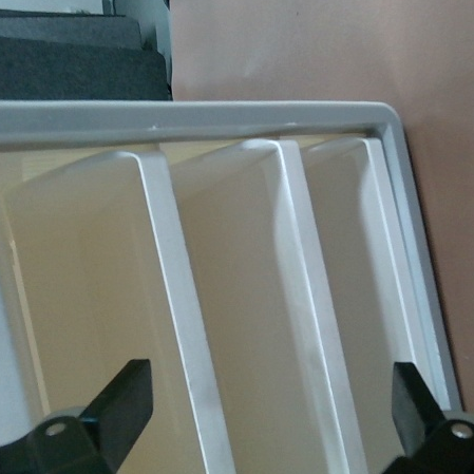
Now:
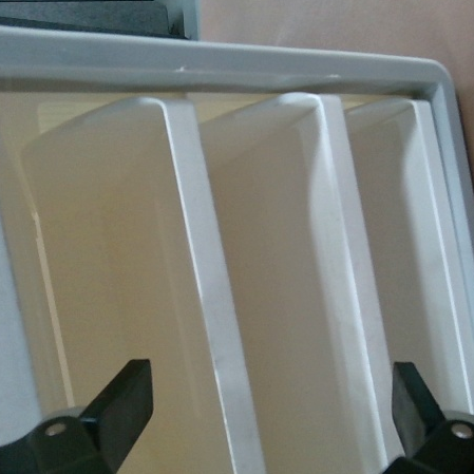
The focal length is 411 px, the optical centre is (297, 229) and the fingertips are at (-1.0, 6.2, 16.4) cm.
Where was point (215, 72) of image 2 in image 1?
[184, 128]
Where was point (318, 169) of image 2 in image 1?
[279, 203]
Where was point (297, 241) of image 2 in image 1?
[263, 266]
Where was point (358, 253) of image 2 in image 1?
[317, 281]
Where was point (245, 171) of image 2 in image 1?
[215, 201]
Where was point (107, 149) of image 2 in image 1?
[86, 190]
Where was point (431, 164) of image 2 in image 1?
[382, 193]
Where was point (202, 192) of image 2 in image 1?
[174, 233]
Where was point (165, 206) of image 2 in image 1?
[141, 242]
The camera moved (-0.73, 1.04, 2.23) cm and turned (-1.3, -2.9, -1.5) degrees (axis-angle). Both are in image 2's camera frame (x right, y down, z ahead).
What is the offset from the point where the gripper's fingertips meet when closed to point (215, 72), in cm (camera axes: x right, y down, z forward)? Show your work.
In image 1: (184, 128)
Lens distortion: small
Corrected for the turn = (184, 128) rotated by (1.3, 2.9, 1.5) degrees = (208, 117)
Shift in y = 117 − 72 = 45 px
Pixels from centre = 117 − 229 = -112 px
Depth = (focal length × move down − pixels from centre × move ahead) / shift = (411 × 1.04 − (-112) × 2.23) / 45 = (427.44 − (-249.76)) / 45 = 677.2 / 45 = 15.0 cm
Right of the camera = (x − centre x) × depth / focal length = (215 − 297) × 15.0 / 411 = -3.0 cm
Down from the camera = (y − centre y) × depth / focal length = (72 − 229) × 15.0 / 411 = -5.7 cm
Offset = (right, down, depth) − fingertips = (-3.0, -5.7, 15.0) − (-1.0, 6.2, 16.4) = (-2.0, -11.9, -1.4) cm
Between the fingers? no
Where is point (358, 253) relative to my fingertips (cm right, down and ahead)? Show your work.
In image 1: (317, 281)
Lens distortion: small
Corrected for the turn = (317, 281) rotated by (1.3, 2.9, 1.5) degrees = (337, 273)
Shift in x = 337 − 358 = -21 px
Pixels from centre = 337 − 297 = 40 px
Depth = (focal length × move right − pixels from centre × move ahead) / shift = (411 × (-0.73) − 40 × 2.23) / (-21) = (-300.03 − 89.2) / (-21) = -389.23 / (-21) = 18.5 cm
Right of the camera = (x − centre x) × depth / focal length = (358 − 297) × 18.5 / 411 = 2.7 cm
Down from the camera = (y − centre y) × depth / focal length = (253 − 229) × 18.5 / 411 = 1.1 cm
Offset = (right, down, depth) − fingertips = (2.7, 1.1, 18.5) − (-1.0, 6.2, 16.4) = (3.7, -5.1, 2.1) cm
Between the fingers? no
